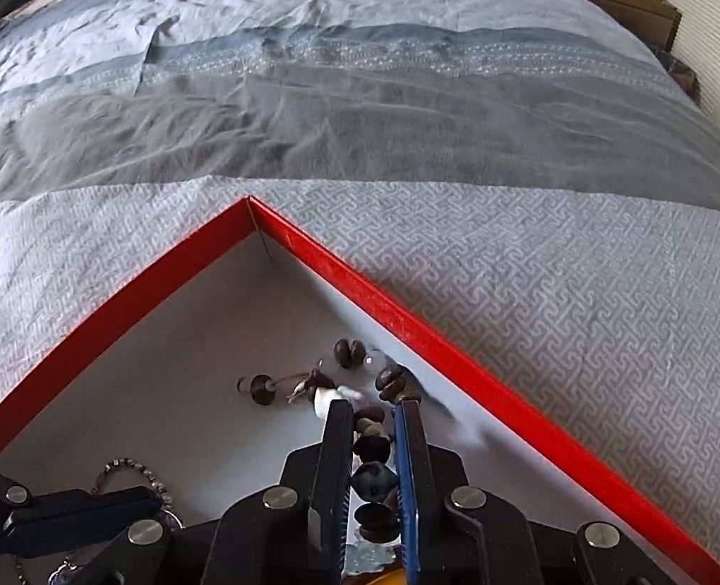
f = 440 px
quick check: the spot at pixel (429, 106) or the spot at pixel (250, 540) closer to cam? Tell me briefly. The spot at pixel (250, 540), it seems.
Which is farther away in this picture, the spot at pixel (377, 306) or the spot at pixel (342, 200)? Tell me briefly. The farther one is the spot at pixel (342, 200).
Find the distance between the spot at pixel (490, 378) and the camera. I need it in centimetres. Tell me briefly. About 10.4 centimeters from the camera.
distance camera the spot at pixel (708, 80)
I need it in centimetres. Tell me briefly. Maybe 83.8 centimeters.
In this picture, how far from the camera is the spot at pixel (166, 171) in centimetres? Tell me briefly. It's about 21.7 centimeters away.
